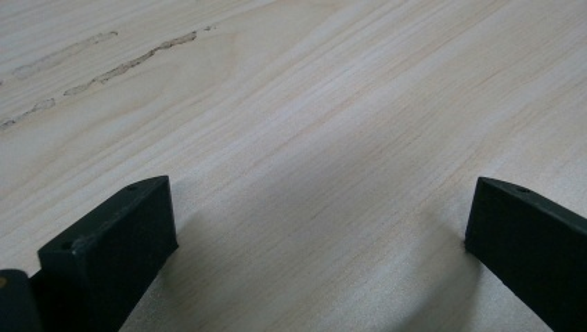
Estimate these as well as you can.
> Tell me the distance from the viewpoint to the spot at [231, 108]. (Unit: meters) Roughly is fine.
Maybe 0.12 meters.
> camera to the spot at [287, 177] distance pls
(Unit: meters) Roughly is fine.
0.11 meters, roughly.
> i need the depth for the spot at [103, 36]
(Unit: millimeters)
Looks like 141 millimeters.
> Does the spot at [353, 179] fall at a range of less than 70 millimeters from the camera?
No
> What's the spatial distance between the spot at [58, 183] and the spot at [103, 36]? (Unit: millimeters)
My estimate is 76 millimeters.
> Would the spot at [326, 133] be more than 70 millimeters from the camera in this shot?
Yes
